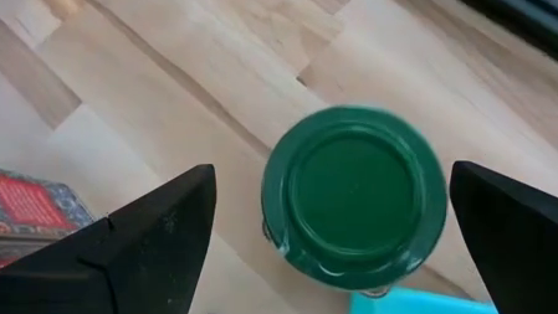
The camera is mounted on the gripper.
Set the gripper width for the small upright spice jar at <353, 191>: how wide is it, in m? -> 0.04 m
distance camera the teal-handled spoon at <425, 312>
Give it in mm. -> 171 mm
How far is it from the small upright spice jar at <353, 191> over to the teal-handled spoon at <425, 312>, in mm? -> 107 mm
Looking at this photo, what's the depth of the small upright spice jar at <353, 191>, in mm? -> 96 mm
